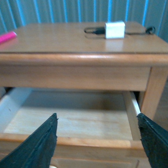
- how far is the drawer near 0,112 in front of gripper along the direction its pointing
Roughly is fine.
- 198 millimetres
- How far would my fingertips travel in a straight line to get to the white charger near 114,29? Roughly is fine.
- 308 millimetres
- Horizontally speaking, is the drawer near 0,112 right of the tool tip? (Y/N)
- N
